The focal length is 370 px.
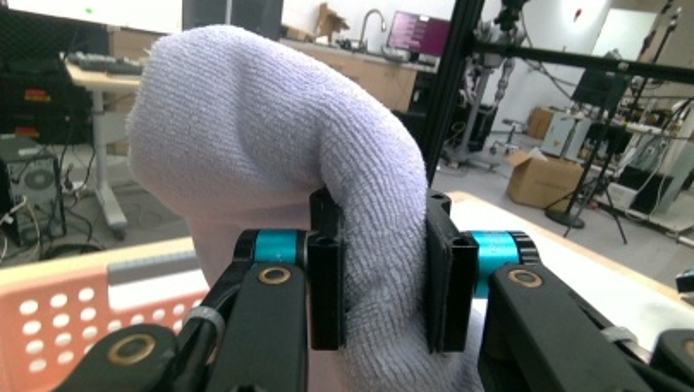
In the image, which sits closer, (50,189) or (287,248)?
(287,248)

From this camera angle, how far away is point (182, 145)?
94 mm

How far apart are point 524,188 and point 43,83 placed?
324.6 cm

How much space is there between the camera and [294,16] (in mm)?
3106

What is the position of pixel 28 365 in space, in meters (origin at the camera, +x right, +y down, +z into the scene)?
(-0.214, 0.113, 0.244)

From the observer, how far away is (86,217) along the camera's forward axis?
159.2cm

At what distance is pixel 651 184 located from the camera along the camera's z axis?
296.6 centimetres

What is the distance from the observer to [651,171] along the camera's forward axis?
297.7 centimetres

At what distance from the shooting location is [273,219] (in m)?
0.112

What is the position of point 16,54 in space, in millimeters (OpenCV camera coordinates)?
(-1884, -808, 2084)

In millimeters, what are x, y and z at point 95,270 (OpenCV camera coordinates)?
(-175, 52, 254)

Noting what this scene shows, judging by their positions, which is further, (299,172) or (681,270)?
(681,270)

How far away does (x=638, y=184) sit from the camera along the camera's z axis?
3.023m

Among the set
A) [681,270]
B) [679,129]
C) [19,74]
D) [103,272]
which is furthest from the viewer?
[679,129]

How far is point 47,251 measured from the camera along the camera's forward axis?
132.7 centimetres

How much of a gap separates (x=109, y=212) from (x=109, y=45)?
0.717 m

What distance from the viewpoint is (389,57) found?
3533 millimetres

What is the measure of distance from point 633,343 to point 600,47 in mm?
5732

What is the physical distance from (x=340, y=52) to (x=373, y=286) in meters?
3.234

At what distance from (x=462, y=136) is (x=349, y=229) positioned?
4.084 m

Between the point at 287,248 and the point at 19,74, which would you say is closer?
the point at 287,248

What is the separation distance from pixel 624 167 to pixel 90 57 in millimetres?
3654

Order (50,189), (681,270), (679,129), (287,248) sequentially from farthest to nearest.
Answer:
(679,129)
(681,270)
(50,189)
(287,248)
